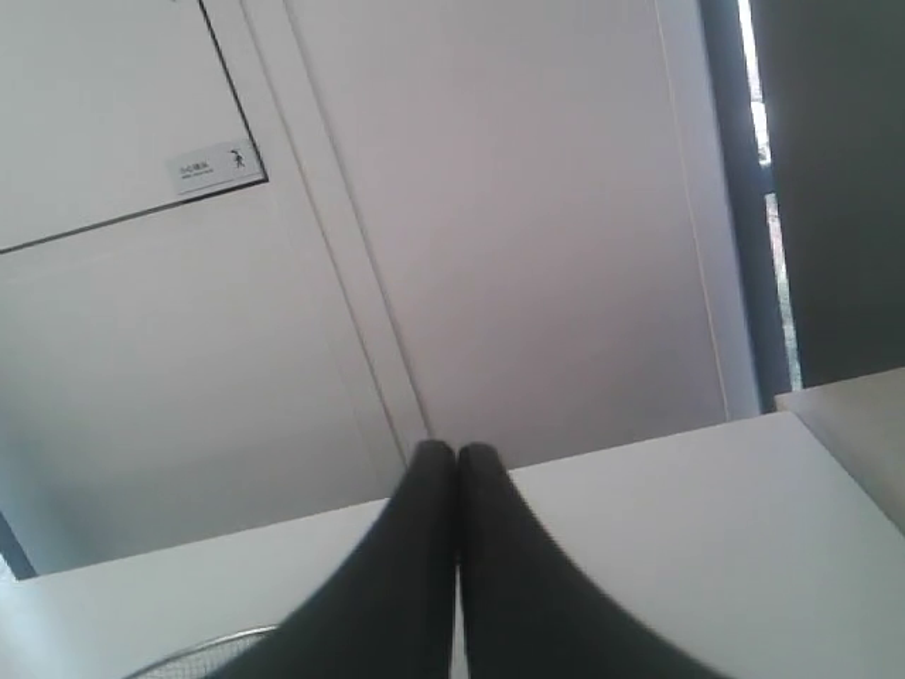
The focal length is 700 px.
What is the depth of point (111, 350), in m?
1.308
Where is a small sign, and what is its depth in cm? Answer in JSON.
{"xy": [217, 166], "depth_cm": 119.7}
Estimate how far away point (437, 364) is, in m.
1.278
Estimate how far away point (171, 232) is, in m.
1.228
